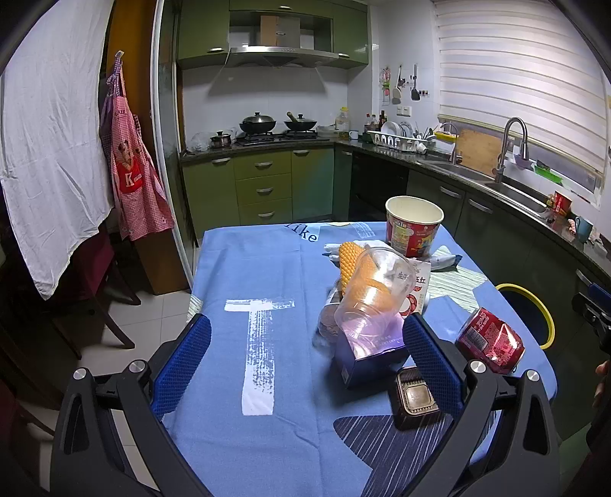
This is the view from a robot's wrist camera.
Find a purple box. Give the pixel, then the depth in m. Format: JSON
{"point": [372, 352], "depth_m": 0.22}
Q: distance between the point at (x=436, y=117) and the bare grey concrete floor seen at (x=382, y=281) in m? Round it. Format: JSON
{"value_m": null}
